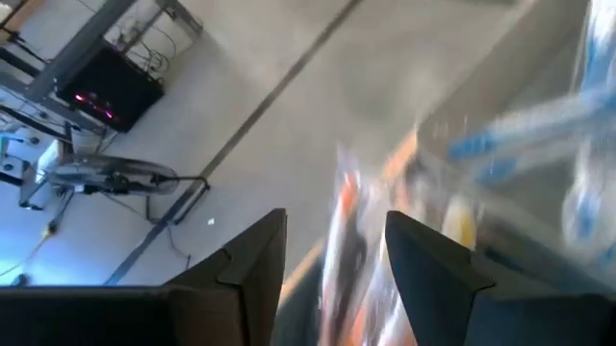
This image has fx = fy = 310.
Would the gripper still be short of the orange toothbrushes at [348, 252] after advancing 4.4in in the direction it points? No
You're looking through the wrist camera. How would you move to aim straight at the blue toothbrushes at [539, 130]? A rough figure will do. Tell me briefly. Approximately 5in right and 1in up.
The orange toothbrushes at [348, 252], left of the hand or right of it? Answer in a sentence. Pretty sure it's right.
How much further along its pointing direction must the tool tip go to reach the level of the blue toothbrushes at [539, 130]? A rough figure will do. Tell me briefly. 3in or so.
